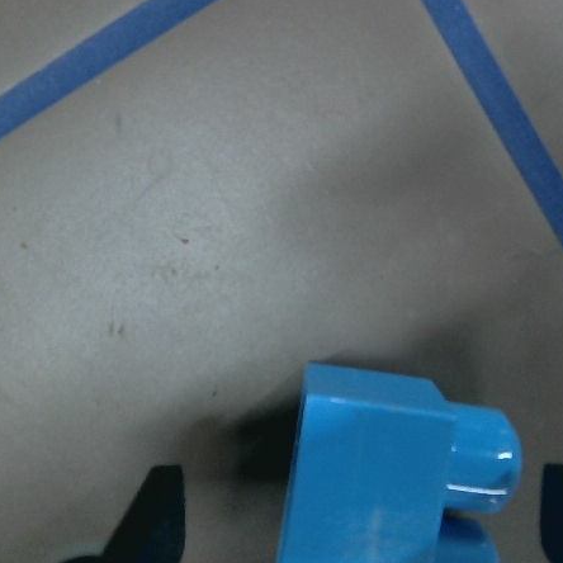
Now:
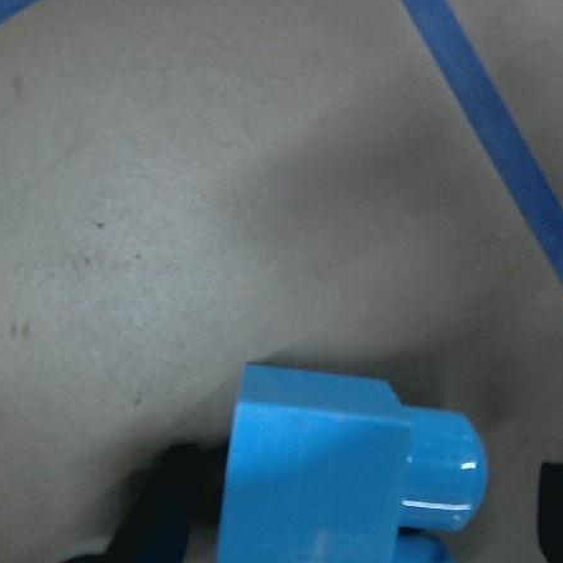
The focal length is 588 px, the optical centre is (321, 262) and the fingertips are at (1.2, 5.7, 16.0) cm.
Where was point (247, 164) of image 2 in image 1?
[311, 189]
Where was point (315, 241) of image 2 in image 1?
[368, 255]
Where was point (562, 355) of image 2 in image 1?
out of view
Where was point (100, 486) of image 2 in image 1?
[179, 466]
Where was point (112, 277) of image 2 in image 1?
[194, 285]
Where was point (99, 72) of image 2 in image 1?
[186, 111]
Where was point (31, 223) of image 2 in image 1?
[127, 239]
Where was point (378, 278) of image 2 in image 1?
[423, 287]
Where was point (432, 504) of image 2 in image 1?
[473, 488]
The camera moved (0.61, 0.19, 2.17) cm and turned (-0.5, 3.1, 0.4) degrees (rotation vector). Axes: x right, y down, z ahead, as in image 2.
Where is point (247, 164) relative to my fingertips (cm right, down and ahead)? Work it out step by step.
Match in image 1: (311, 189)
Lens distortion: small
With the camera's turn undone = (311, 189) rotated by (0.5, -3.1, -0.4) degrees = (279, 184)
Parallax in x = 279 - 247 = 32 px
Pixels from centre = 279 - 321 = -42 px
Depth = (focal length * move right - pixels from centre * move ahead) / parallax = (588 * 0.61 - (-42) * 2.17) / 32 = (358.68 - (-91.14)) / 32 = 449.82 / 32 = 14.1 cm
Right of the camera = (x - centre x) * depth / focal length = (247 - 321) * 14.1 / 588 = -1.8 cm
Down from the camera = (y - centre y) * depth / focal length = (164 - 262) * 14.1 / 588 = -2.4 cm
From the fingertips = (right, down, depth) - fingertips = (-1.8, -2.4, 14.1) - (1.2, 5.7, 16.0) = (-3.0, -8.1, -1.9) cm
Between the fingers? no
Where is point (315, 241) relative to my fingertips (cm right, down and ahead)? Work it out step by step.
Match in image 1: (368, 255)
Lens distortion: small
With the camera's turn undone = (368, 255) rotated by (0.5, -3.1, -0.4) degrees = (336, 250)
Parallax in x = 336 - 315 = 21 px
Pixels from centre = 336 - 321 = 15 px
Depth = (focal length * move right - pixels from centre * move ahead) / parallax = (588 * 0.61 - 15 * 2.17) / 21 = (358.68 - 32.55) / 21 = 326.13 / 21 = 15.5 cm
Right of the camera = (x - centre x) * depth / focal length = (315 - 321) * 15.5 / 588 = -0.2 cm
Down from the camera = (y - centre y) * depth / focal length = (241 - 262) * 15.5 / 588 = -0.6 cm
From the fingertips = (right, down, depth) - fingertips = (-0.2, -0.6, 15.5) - (1.2, 5.7, 16.0) = (-1.4, -6.3, -0.5) cm
Between the fingers? no
